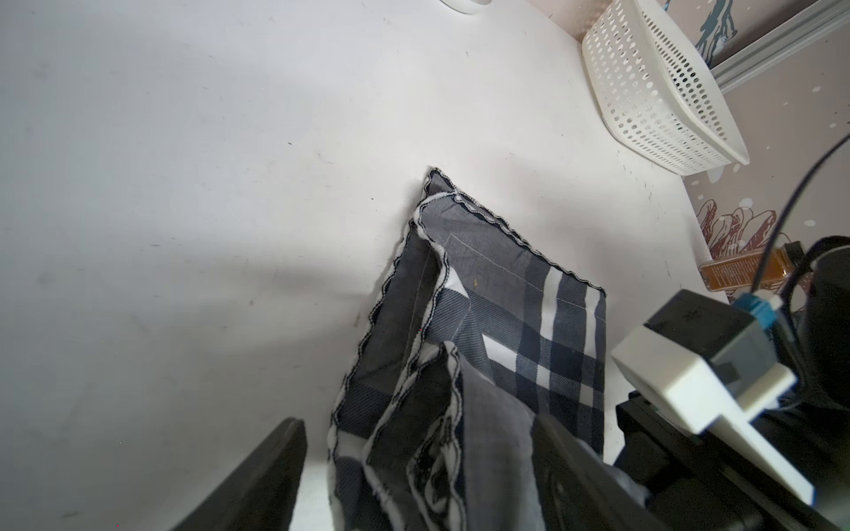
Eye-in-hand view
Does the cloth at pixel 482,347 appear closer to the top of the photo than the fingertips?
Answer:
yes
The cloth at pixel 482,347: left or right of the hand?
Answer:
right
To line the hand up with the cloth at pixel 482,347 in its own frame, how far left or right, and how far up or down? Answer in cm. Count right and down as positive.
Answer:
3.9, 4.4
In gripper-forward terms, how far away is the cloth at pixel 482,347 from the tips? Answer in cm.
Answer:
8.3
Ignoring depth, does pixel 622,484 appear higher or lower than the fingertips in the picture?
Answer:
lower
